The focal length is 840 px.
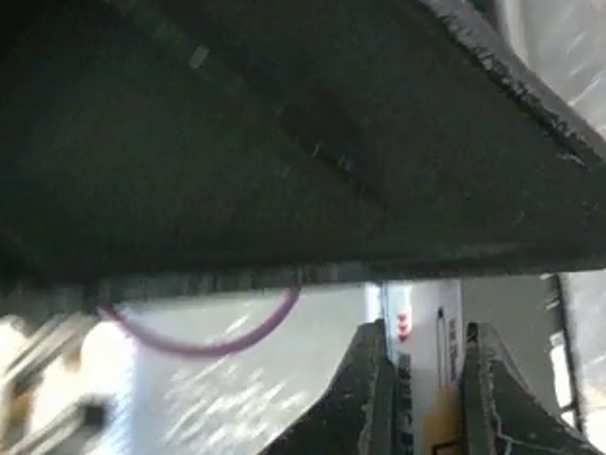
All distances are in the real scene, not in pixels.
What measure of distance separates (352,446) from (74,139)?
0.048 metres

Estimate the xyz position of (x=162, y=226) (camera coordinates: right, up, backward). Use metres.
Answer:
(-0.017, 0.000, -0.107)

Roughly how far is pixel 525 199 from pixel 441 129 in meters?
0.015

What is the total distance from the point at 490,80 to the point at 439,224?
0.065 ft

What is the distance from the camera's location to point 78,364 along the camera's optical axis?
0.839 m

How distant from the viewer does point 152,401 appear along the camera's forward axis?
26.59 inches

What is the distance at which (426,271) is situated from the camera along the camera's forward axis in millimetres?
111

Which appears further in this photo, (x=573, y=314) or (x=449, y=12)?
(x=573, y=314)

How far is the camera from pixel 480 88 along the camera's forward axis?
4.14 inches

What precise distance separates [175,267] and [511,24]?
1.112ft

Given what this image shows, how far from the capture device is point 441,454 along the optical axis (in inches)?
3.72

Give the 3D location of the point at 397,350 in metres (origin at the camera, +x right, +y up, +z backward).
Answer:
(0.014, -0.017, -0.118)

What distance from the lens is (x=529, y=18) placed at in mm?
399

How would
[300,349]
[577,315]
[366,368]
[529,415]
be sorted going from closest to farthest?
[529,415] → [366,368] → [577,315] → [300,349]

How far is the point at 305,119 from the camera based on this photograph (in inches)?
4.12

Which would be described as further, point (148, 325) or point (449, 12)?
point (148, 325)

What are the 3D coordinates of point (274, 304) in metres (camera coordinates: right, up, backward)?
(-0.015, -0.049, -0.546)

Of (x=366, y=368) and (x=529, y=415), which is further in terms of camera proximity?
(x=366, y=368)

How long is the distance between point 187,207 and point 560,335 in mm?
261

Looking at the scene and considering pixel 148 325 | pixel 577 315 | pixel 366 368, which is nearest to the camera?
pixel 366 368

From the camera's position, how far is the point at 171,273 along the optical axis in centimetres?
10.8

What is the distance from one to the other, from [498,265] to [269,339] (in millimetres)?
436

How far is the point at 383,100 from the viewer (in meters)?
0.104
